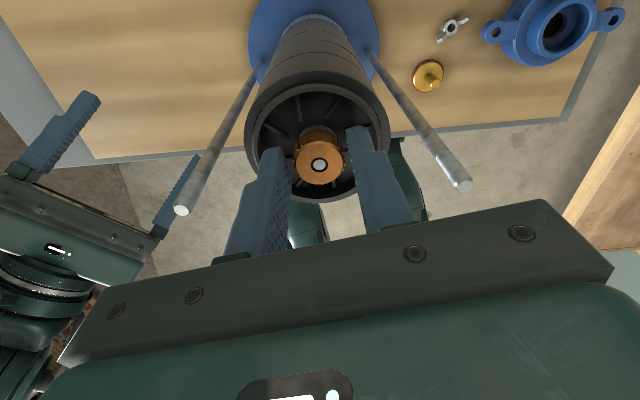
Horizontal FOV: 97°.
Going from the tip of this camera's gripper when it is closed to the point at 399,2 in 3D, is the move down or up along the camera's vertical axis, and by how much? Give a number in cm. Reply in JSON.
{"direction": "up", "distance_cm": 18.8}

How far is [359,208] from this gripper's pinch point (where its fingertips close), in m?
1.424

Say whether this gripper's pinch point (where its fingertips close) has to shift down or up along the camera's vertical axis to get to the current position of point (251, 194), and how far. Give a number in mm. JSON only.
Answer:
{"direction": "down", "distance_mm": 22}

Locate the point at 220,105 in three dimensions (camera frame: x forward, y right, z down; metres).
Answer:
(0.371, -0.129, -0.123)

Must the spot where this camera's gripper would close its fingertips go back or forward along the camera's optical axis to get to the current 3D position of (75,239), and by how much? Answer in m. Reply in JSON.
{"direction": "forward", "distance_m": 0.070}

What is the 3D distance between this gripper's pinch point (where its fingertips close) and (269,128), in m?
0.029

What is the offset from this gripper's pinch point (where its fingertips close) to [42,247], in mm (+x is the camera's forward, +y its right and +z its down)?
(60, -203, 59)

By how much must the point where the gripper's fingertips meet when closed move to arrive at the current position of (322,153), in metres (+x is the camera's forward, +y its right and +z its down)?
(-0.014, 0.003, 0.002)

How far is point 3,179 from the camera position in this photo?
202mm

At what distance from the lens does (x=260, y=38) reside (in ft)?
1.032

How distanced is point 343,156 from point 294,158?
24 millimetres

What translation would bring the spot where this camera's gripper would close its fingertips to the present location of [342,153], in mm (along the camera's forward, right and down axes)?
(-11, 12, 2)

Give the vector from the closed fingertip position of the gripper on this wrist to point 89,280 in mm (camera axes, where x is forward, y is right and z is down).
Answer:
(79, -184, 89)

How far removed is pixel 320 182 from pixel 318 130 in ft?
0.086

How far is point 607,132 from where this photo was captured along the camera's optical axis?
1.312 metres

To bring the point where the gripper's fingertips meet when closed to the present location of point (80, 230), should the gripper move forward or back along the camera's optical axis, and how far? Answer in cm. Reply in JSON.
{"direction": "forward", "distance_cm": 7.1}

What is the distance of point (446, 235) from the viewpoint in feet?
0.199

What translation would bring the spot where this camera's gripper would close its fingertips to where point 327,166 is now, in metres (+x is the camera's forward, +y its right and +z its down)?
(-0.008, 0.005, 0.008)

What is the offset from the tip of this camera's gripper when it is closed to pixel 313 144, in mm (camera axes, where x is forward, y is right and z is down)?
(-17, -2, -2)

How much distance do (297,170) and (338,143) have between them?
2.4cm
